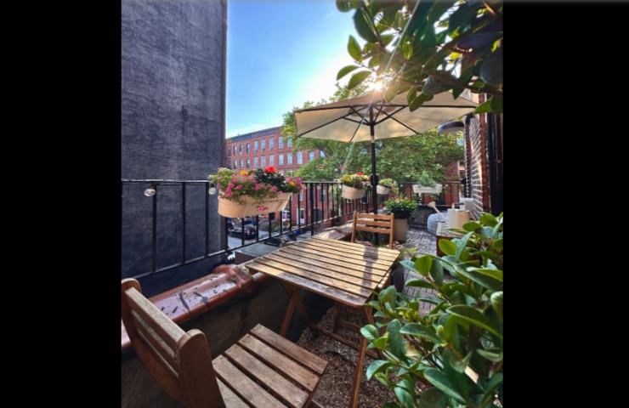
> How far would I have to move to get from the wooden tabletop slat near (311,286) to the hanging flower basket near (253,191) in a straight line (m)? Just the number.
0.67
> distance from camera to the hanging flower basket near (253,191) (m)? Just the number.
1.62
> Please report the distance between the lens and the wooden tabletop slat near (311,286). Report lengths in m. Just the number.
1.27
